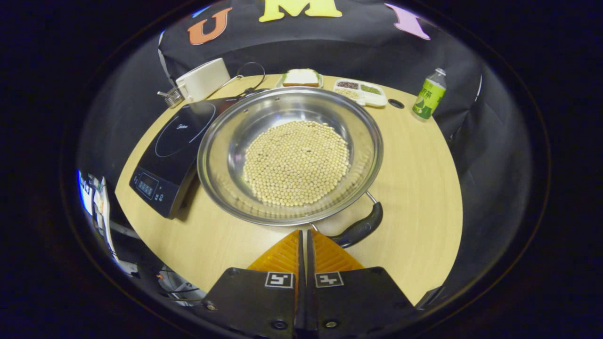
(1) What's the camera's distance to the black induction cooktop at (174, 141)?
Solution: ~238 mm
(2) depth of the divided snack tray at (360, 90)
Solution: ~372 mm
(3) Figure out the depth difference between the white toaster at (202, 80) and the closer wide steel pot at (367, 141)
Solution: ~173 mm
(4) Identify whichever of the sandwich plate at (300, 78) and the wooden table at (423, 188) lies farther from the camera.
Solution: the sandwich plate
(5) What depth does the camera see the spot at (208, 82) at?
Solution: ~396 mm
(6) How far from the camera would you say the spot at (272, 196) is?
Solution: ~202 mm
